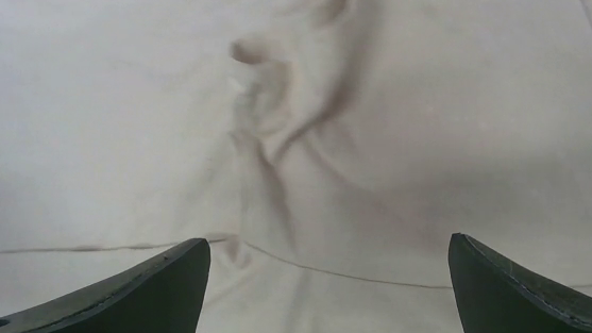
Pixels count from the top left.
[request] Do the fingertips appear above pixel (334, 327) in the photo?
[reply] Yes
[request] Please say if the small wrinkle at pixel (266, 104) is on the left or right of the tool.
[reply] Left
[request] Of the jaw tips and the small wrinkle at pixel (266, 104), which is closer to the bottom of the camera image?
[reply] The jaw tips
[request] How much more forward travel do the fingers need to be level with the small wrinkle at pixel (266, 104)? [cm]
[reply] 9.6 centimeters
